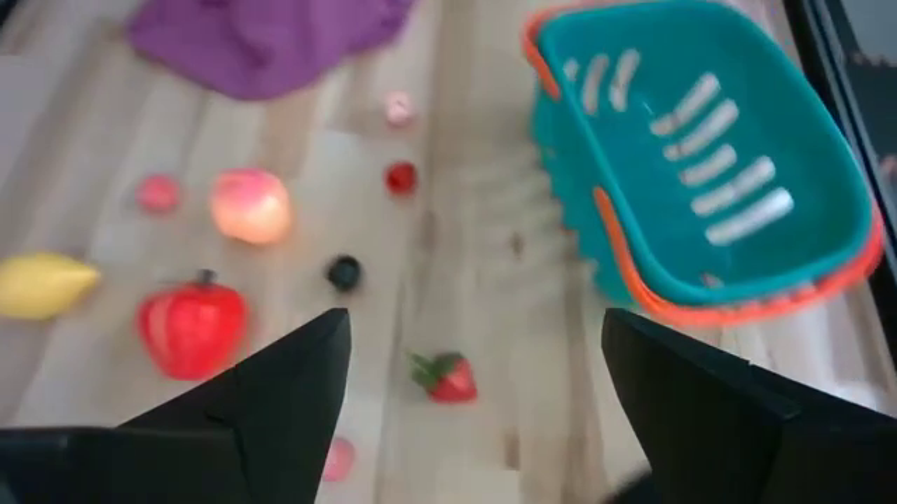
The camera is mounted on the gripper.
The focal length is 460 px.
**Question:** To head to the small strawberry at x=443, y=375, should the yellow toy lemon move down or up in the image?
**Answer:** Down

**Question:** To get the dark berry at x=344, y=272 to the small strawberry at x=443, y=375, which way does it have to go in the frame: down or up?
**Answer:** Down

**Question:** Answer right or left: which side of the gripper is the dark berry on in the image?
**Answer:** Left

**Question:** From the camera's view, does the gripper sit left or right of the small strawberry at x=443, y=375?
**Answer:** Right

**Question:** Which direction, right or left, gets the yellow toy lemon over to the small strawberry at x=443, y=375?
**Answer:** Right

